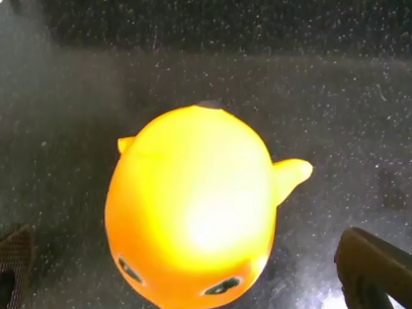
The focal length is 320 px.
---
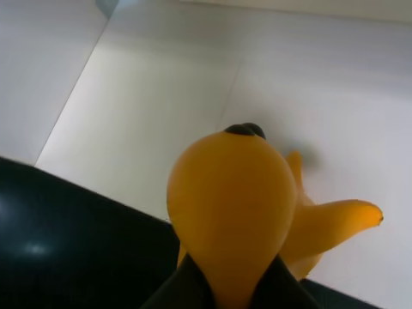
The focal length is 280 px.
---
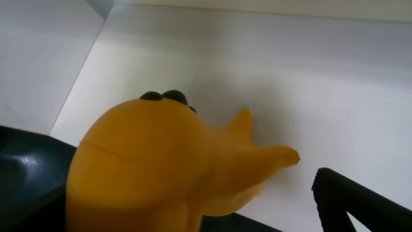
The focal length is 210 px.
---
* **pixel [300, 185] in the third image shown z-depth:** 161 mm.
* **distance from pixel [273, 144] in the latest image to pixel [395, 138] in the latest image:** 86 mm.
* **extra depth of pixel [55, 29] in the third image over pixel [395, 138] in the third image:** 78 mm.
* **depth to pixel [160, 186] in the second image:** 220 mm.
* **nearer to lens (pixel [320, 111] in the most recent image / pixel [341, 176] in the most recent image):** Pixel [341, 176] in the most recent image.
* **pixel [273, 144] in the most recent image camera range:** 176 mm.
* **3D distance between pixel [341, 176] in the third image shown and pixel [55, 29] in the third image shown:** 293 mm.
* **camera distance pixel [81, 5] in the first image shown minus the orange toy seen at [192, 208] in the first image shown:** 186 mm.
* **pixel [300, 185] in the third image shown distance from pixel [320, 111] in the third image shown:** 64 mm.
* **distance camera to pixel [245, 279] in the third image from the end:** 101 mm.
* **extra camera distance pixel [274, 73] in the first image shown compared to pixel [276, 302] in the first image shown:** 38 mm.
